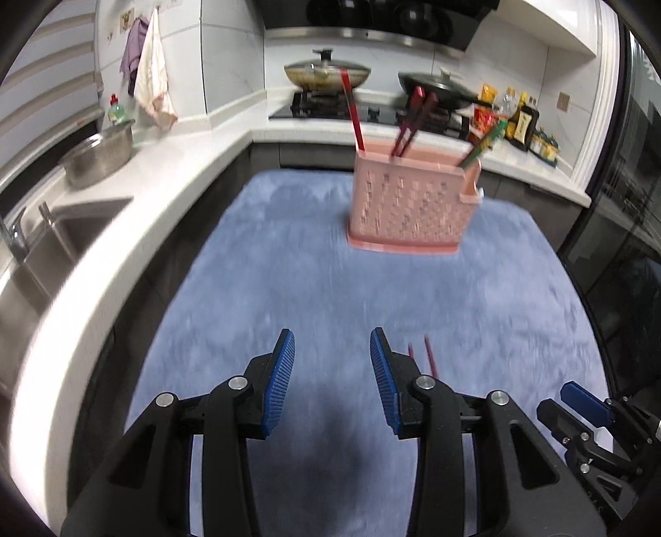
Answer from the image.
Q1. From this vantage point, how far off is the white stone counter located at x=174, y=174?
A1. Estimated at 42.0 cm.

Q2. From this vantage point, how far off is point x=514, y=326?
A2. Estimated at 28.7 cm.

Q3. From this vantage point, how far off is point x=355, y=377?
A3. Estimated at 24.6 cm.

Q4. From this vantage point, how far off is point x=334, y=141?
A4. Estimated at 64.1 cm.

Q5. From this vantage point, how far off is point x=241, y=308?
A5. Estimated at 29.5 cm.

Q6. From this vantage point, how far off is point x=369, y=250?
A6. Estimated at 37.3 cm.

